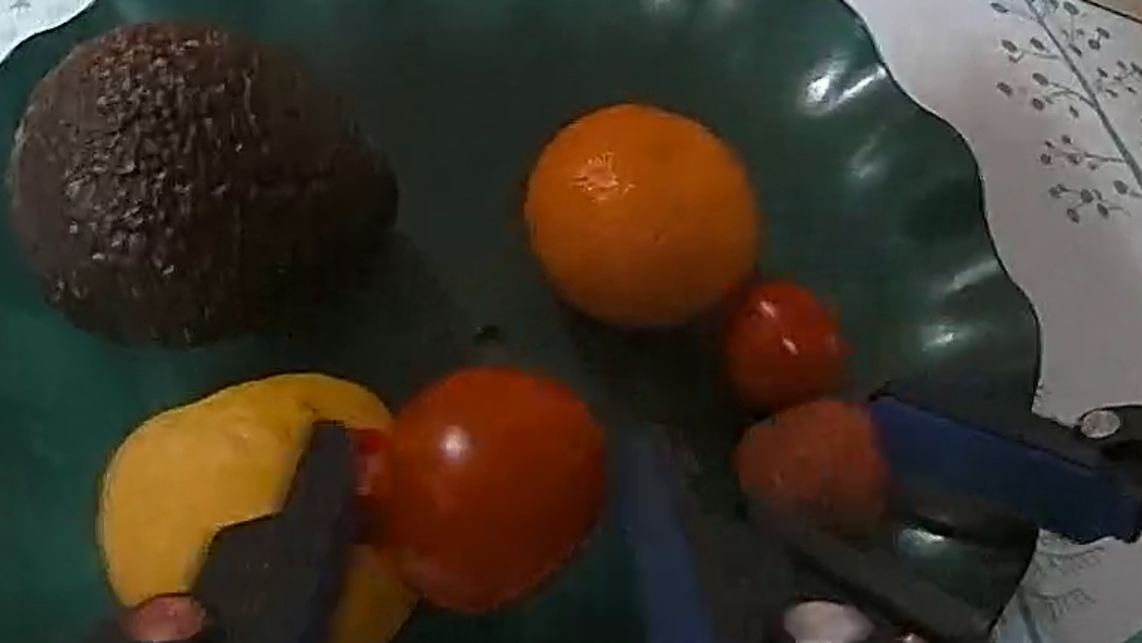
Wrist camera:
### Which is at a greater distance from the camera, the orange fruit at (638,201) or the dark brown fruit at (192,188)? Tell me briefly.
The orange fruit sits farther back.

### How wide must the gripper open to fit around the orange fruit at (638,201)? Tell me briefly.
The orange fruit at (638,201): about 43 mm.

